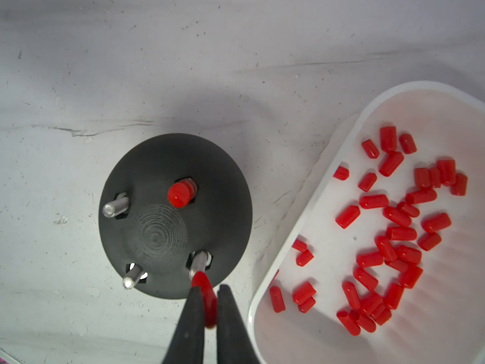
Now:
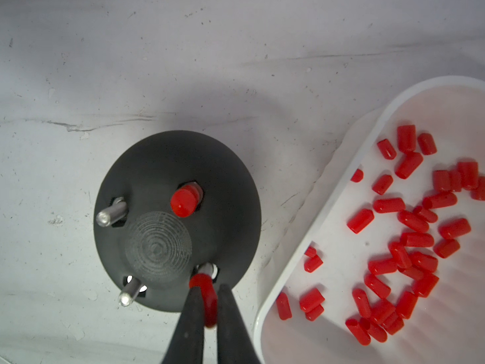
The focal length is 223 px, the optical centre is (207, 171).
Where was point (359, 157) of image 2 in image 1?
[341, 155]
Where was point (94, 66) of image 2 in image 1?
[98, 76]
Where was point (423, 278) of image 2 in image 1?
[408, 270]
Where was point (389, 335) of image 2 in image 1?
[378, 325]
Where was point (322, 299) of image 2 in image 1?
[313, 292]
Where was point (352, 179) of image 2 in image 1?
[337, 176]
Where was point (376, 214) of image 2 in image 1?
[362, 210]
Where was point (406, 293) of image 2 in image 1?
[393, 285]
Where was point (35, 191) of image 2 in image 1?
[41, 193]
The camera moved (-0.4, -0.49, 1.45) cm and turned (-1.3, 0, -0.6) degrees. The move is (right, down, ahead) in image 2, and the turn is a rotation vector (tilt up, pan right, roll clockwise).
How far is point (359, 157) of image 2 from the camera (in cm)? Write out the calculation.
In image 1: (341, 155)
Lens distortion: small
Corrected for the turn = (341, 155) rotated by (1.3, 0, 0.6) degrees = (341, 151)
Shift in x = 341 − 359 = -18 px
Pixels from centre = 341 − 207 = 134 px
Depth = (focal length × move right − pixels from centre × move ahead) / shift = (223 × (-0.4) − 134 × 1.45) / (-18) = (-89.2 − 194.3) / (-18) = -283.5 / (-18) = 15.8 cm
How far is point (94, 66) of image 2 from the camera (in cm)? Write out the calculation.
In image 1: (98, 76)
Lens distortion: small, but non-square pixels can throw off triangulation
Depth by eye ≈ 22.9 cm
